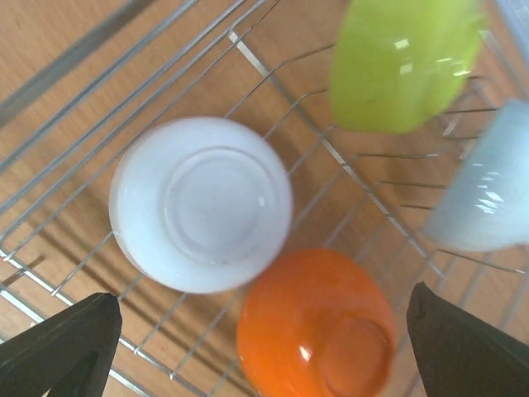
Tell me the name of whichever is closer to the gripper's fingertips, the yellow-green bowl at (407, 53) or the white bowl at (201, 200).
The white bowl
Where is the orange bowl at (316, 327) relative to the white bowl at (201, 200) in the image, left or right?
Right
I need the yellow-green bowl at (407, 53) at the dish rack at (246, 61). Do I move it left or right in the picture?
Left
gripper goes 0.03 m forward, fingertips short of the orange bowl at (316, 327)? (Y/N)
Y
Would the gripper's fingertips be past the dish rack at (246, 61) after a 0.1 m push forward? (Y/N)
N
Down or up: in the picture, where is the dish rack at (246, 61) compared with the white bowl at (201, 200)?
Up
